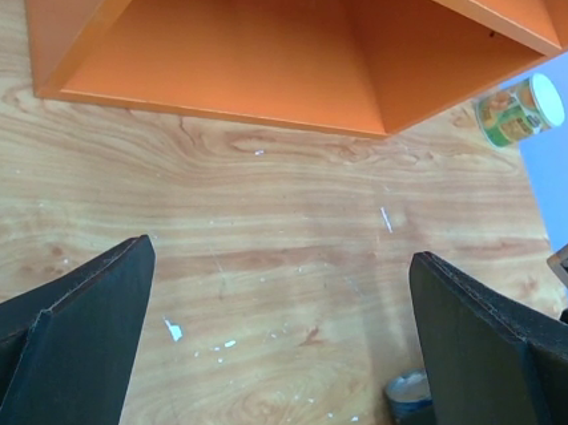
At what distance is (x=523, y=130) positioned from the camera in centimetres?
68.6

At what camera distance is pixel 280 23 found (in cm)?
46.4

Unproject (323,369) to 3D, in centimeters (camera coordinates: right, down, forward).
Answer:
(3.0, 11.8, 39.3)

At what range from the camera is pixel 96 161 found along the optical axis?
32.0cm

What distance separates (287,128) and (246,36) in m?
0.08

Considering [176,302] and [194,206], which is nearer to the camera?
[176,302]

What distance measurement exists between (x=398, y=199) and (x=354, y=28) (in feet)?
0.61

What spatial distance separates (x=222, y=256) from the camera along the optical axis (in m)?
0.36

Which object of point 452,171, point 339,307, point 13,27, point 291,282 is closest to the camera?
point 13,27

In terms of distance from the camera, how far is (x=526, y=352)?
0.08 meters

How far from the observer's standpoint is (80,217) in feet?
1.00

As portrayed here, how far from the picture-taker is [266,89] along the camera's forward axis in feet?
1.40

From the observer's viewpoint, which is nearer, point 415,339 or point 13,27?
point 13,27

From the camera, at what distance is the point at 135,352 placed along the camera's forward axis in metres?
0.14

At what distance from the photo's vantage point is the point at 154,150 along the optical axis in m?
0.35

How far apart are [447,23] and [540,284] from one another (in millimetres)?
395

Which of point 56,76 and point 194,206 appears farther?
point 194,206

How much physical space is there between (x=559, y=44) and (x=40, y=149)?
38.1 cm

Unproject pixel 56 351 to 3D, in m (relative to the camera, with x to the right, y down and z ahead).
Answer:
(-0.039, 0.024, 0.090)

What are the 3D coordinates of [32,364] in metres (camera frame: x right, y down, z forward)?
(-0.039, 0.024, 0.082)

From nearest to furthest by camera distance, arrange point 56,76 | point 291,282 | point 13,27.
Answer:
point 56,76 → point 13,27 → point 291,282

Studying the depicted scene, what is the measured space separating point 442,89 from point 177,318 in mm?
317

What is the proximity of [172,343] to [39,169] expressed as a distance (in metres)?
0.13
